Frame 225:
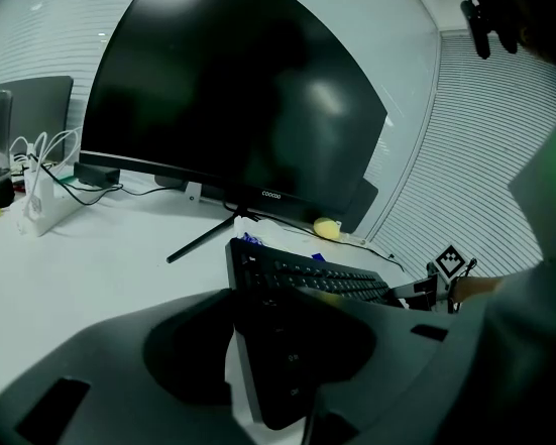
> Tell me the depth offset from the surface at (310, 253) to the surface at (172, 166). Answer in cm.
approx. -14.7 centimetres
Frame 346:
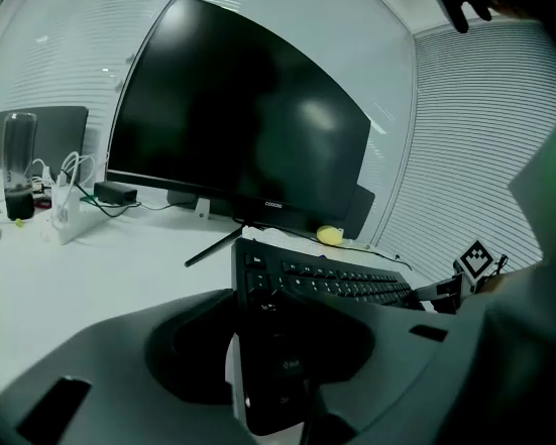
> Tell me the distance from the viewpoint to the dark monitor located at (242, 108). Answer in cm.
approx. 21.6 centimetres
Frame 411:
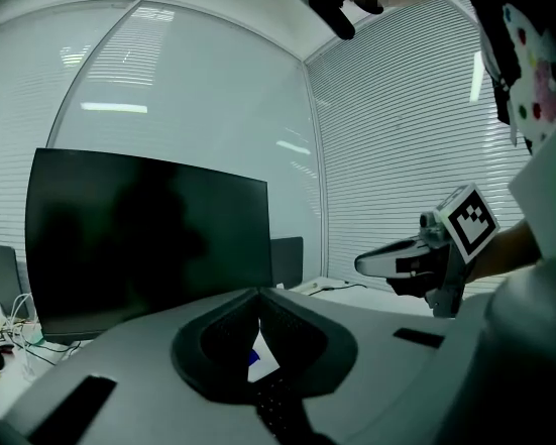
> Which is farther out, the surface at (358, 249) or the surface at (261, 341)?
the surface at (358, 249)
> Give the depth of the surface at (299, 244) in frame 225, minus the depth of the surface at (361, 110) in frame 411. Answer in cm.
-39.2 centimetres
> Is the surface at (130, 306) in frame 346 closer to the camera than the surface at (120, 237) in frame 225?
yes
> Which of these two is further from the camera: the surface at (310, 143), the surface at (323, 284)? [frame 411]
the surface at (310, 143)
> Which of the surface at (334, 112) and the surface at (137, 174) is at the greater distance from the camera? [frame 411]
the surface at (334, 112)
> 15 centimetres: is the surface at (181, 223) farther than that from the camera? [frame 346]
yes
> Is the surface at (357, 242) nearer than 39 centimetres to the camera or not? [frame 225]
no
